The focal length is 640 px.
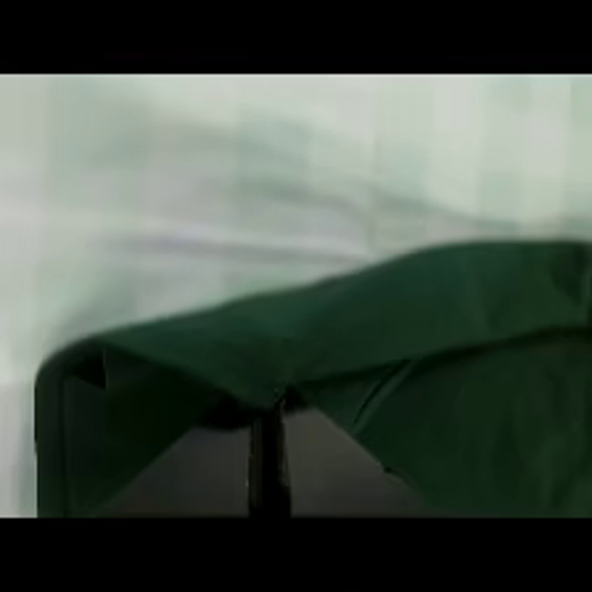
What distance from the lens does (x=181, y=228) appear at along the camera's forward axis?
0.264 meters

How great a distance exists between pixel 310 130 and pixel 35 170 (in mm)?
126

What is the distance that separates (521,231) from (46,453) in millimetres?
291

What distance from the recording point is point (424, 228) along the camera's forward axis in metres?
0.337

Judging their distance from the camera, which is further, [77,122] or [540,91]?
[540,91]

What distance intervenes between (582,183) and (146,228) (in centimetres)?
29.7

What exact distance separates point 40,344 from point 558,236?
316 mm

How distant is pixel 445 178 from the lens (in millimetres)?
344

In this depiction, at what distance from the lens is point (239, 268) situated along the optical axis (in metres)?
0.280

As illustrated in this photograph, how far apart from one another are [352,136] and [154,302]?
0.424ft

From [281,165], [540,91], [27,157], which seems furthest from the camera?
[540,91]

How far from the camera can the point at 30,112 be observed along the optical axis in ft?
0.756

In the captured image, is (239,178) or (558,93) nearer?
(239,178)

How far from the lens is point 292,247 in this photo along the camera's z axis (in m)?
0.294

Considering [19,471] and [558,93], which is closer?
[19,471]

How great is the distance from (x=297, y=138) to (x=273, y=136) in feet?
0.043

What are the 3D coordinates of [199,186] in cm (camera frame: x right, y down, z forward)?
(-3.2, -5.1, 26.8)

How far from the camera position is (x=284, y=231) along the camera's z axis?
291 millimetres

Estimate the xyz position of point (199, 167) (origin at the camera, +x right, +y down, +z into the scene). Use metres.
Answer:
(-0.032, -0.058, 0.267)

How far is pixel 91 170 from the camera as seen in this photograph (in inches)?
9.57

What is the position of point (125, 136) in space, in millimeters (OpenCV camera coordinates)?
(-59, -67, 250)

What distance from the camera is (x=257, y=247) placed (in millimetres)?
284

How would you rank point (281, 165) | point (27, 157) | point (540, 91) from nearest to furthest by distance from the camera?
point (27, 157), point (281, 165), point (540, 91)
